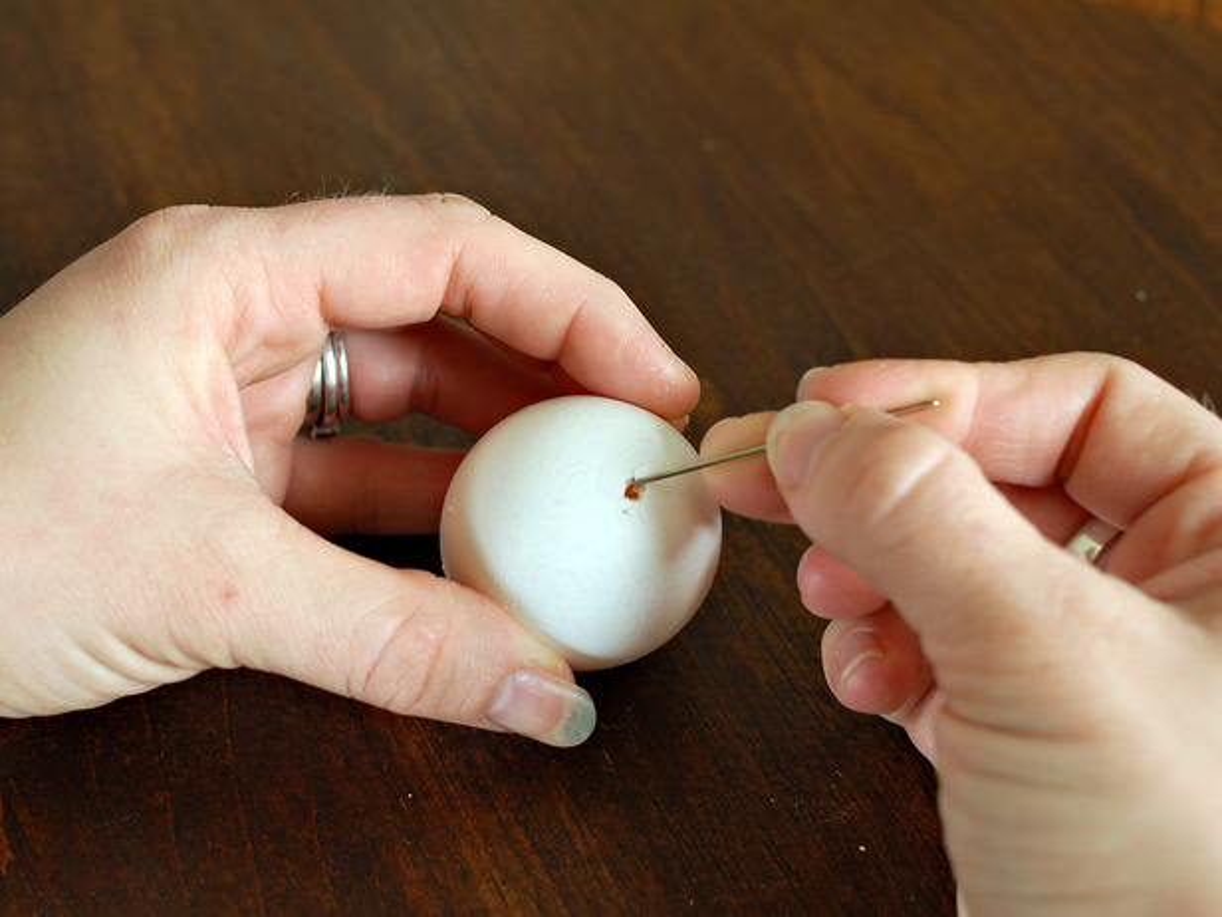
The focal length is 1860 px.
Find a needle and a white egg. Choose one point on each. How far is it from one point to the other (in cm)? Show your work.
Needle: pixel (742, 455), depth ≈ 27.4 cm
White egg: pixel (584, 528), depth ≈ 27.9 cm
Offset in the image plane ≈ 2.6 cm
Depth offset = 27.9 - 27.4 = 0.5 cm
Distance = sqrt(offset in the image plane^2 + depth offset^2) = sqrt(2.6^2 + 0.5^2) = 2.6 cm
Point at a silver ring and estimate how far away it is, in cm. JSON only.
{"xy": [328, 390], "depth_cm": 32.3}
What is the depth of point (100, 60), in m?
0.410
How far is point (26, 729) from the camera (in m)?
0.290
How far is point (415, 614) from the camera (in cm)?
26.9
